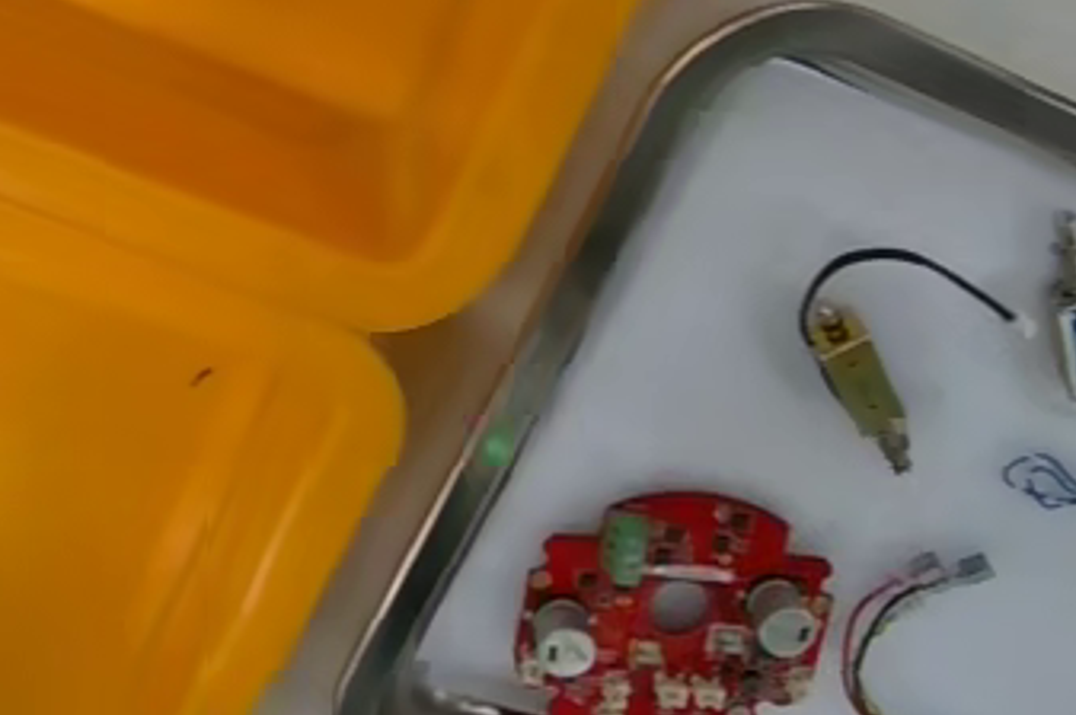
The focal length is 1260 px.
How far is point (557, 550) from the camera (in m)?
0.36
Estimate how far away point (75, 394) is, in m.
0.34
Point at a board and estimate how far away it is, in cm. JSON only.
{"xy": [672, 668], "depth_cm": 37.2}
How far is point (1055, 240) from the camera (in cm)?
32.7
